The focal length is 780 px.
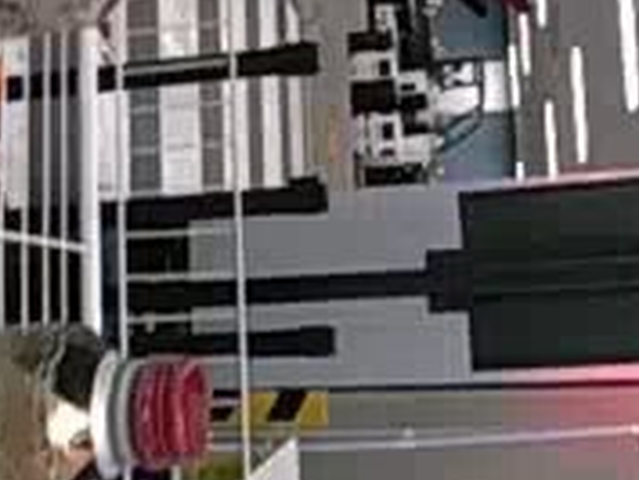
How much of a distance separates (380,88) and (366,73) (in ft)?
0.75

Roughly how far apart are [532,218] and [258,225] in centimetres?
93.9

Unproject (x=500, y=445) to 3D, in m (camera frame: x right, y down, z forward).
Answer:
(0.464, 0.532, 2.036)

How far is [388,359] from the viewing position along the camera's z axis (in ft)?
6.98

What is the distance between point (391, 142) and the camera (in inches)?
349.66

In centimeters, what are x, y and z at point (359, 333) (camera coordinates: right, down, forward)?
(10.5, 25.7, 214.6)

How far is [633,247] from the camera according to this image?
1.37 metres

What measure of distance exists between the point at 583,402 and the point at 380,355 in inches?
20.78

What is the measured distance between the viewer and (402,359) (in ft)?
6.97

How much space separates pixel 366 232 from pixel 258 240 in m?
0.31

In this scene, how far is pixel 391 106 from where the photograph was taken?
8.87 meters

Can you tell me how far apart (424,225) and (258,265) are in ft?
1.55

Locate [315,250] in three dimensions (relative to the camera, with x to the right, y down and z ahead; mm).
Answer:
(-13, 30, 2184)

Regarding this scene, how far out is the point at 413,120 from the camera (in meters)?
8.89

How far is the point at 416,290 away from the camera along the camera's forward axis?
1366 millimetres

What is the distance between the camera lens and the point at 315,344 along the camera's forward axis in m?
1.67

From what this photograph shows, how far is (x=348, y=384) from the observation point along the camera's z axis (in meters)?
2.14
